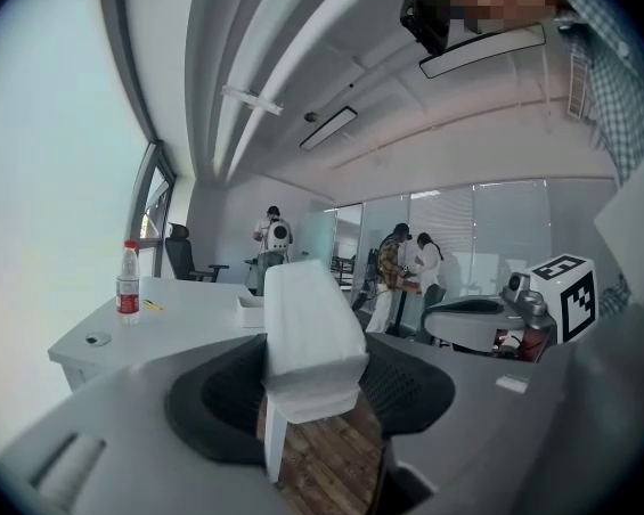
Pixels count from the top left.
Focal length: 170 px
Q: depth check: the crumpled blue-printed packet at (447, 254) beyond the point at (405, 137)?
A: not in view
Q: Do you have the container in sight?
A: yes
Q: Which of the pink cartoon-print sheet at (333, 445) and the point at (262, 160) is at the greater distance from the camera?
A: pink cartoon-print sheet not visible
